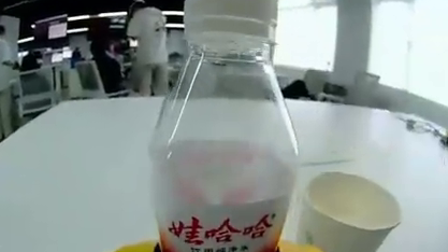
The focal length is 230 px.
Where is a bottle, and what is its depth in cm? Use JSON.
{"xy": [219, 171], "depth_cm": 6.7}
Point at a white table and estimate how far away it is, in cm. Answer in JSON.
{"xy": [26, 204], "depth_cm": 20.4}
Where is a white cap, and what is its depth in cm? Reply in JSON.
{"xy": [231, 10], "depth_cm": 6.0}
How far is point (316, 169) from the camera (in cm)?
34.1
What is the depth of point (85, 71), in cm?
193.5
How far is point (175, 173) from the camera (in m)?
0.069
